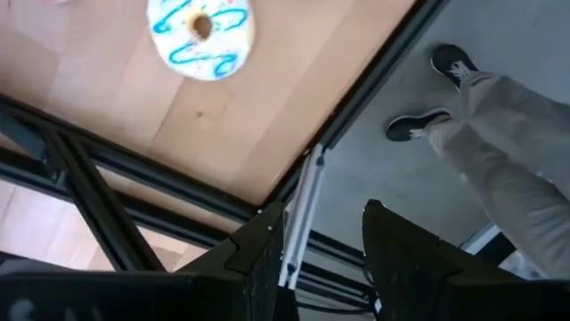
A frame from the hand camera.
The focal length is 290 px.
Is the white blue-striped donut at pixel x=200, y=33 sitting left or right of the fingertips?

left

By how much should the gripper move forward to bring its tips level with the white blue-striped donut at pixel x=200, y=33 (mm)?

153

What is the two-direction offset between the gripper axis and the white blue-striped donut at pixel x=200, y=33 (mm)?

left: 80 / up: 75

